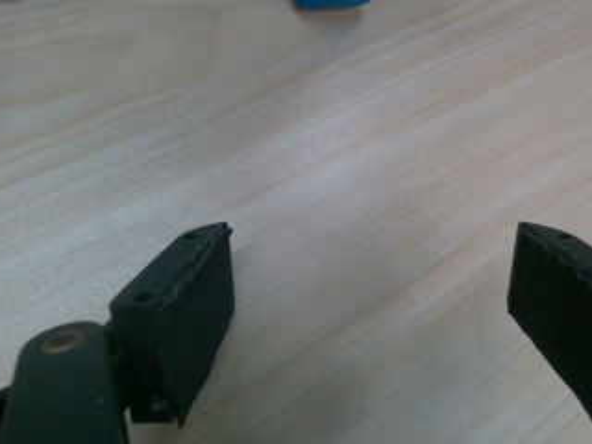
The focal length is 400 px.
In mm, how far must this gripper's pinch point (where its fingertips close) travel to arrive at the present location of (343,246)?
12

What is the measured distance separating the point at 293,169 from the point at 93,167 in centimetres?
5.5

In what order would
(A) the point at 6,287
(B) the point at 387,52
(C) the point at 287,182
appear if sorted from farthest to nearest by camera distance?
1. (B) the point at 387,52
2. (C) the point at 287,182
3. (A) the point at 6,287

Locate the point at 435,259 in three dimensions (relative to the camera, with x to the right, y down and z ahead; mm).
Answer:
(46, 12, 127)

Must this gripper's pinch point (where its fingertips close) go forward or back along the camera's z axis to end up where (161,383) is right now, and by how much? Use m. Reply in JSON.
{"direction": "back", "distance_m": 0.045}

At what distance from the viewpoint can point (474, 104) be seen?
0.486 ft

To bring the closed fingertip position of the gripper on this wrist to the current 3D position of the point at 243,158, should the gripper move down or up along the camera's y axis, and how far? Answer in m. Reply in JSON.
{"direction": "up", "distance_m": 0.027}

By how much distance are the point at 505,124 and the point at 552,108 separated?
2.7cm

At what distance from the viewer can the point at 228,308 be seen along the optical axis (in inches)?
4.20

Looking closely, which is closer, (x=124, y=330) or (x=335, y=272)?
(x=124, y=330)

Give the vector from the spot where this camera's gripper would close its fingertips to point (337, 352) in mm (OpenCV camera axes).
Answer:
(-8, 30, 2)

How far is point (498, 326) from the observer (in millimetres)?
125

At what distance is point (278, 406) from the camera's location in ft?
0.352

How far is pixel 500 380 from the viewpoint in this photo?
12.0cm

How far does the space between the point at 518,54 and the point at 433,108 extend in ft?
0.179

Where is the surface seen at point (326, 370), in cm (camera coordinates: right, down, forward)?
(0.9, 4.2, 11.2)

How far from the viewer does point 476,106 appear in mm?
148

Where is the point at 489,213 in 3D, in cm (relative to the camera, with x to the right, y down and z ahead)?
(6.8, -0.3, 13.6)

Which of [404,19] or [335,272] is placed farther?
[404,19]

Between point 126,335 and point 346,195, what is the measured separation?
8.0 centimetres

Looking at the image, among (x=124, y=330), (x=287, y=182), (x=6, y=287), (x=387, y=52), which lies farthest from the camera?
(x=387, y=52)

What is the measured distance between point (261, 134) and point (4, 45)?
74mm

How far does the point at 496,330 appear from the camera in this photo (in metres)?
0.125

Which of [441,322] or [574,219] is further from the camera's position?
[574,219]

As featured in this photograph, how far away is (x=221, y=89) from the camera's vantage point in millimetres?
129

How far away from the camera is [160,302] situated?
66mm
